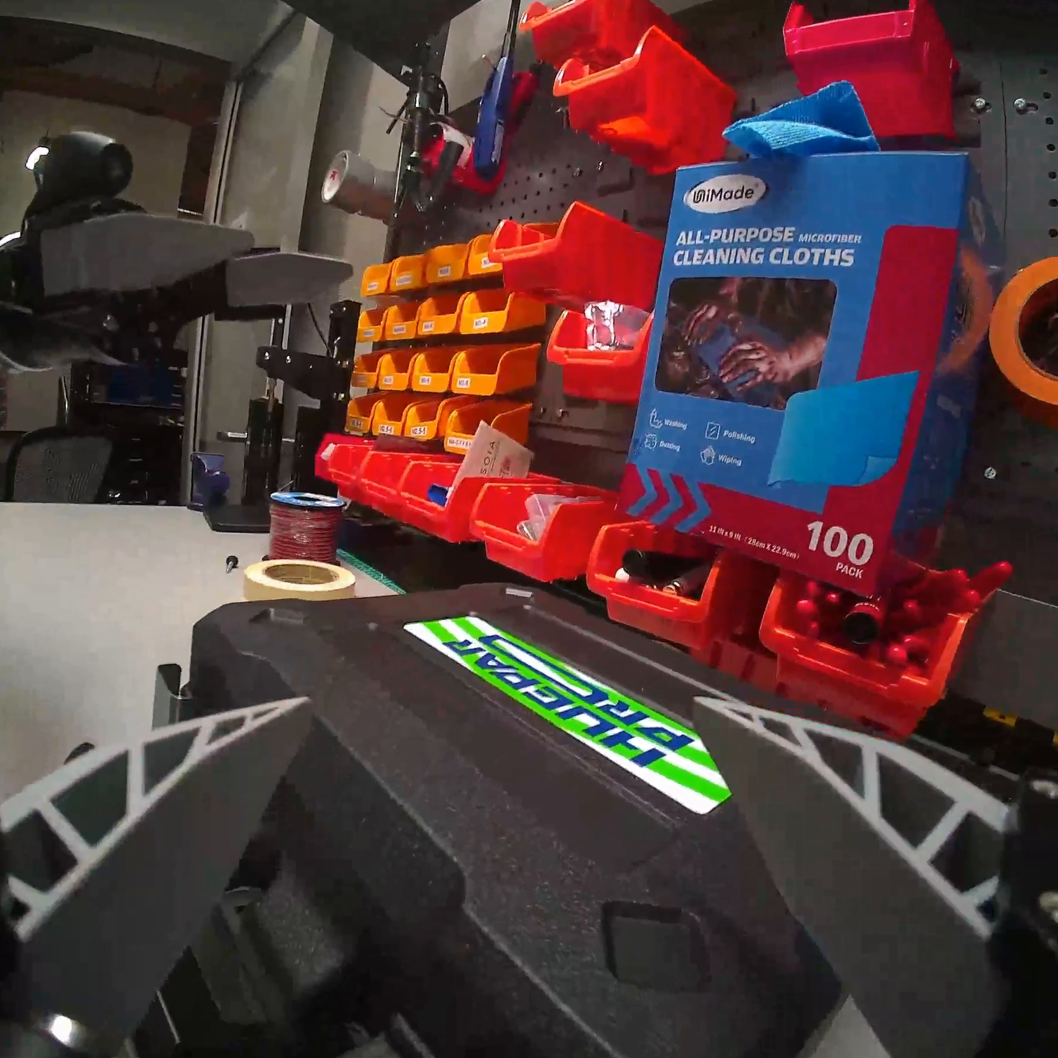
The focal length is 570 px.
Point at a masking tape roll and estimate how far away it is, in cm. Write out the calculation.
Location: (279, 576)
Opposite edges: (244, 579), (355, 579)
Size in pixels = 355 - 244 = 111 px
Physical size ~ 11.3 cm
Distance from the camera = focal length * physical size / size in pixels = 570 * 11.3 / 111 = 58.0 cm
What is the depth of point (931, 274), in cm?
25.1
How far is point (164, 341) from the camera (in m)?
0.28
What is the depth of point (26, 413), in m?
3.88
